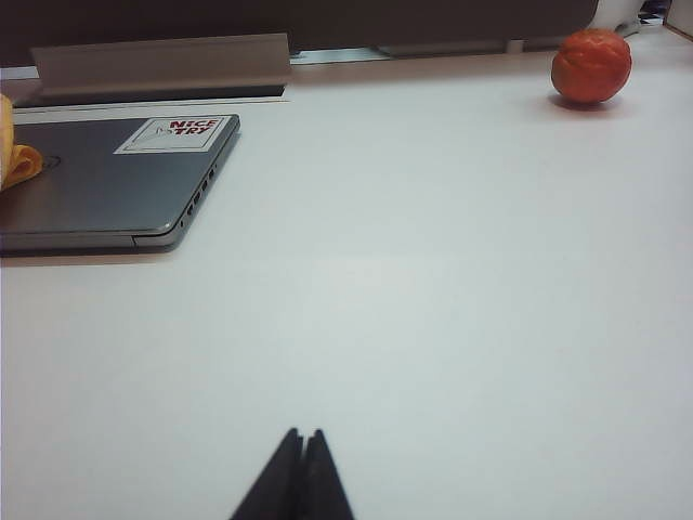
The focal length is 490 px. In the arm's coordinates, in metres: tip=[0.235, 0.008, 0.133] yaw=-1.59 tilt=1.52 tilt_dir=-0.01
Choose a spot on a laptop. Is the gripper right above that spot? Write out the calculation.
Laptop: pixel (121, 186)
Going straight down, the gripper lands: below the picture
Offset right in the picture ≈ -0.192 m
Offset up in the picture ≈ 0.304 m
Picture right, in the arm's axes = (cos(yaw), sin(yaw)) = (cos(-1.59), sin(-1.59)) = (-0.019, -1.000)
Picture up, in the arm's axes = (-sin(yaw), cos(yaw)) = (1.000, -0.019)
Move = offset right × picture right + offset up × picture up = -0.192 × (-0.019, -1.000) + 0.304 × (1.000, -0.019) = (0.308, 0.186) m
Goal = tip + move = (0.235, 0.008) + (0.308, 0.186) = (0.543, 0.194) m
Distance to move = √(0.308² + 0.186²) = 0.360 m
Lined up (within 0.02 m)? 0.360 ≥ 0.02, so no
